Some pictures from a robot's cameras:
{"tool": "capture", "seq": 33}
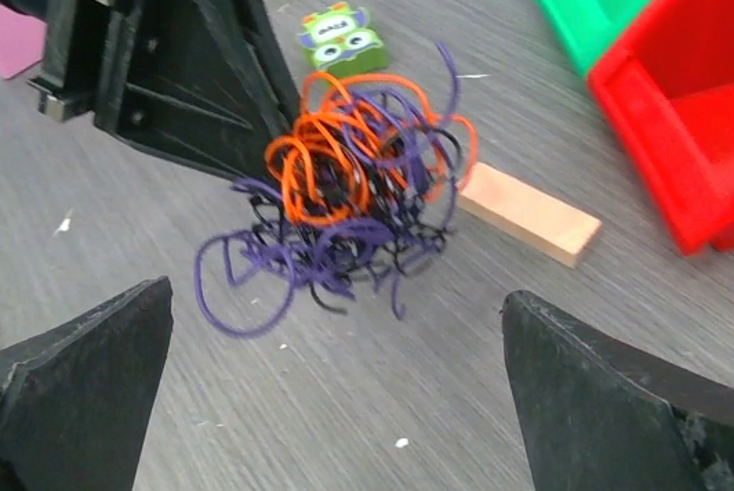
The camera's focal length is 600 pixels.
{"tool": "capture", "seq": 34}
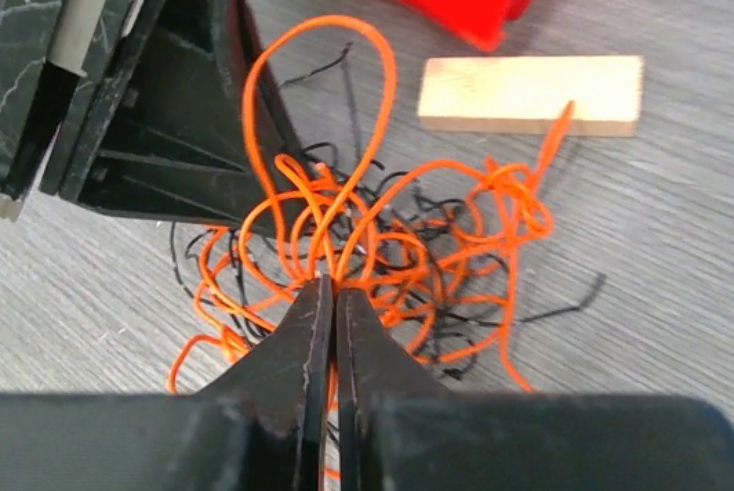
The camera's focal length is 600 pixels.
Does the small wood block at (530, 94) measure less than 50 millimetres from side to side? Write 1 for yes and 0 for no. 1
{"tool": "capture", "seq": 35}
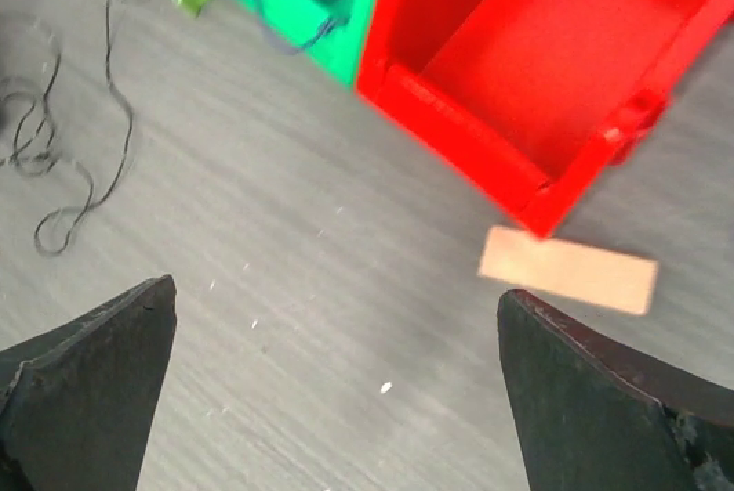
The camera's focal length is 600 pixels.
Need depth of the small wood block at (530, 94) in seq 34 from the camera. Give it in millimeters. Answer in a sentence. The camera is 209 millimetres from the small wood block at (530, 94) in seq 34.
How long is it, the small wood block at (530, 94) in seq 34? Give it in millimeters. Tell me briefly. About 76 millimetres, I think.
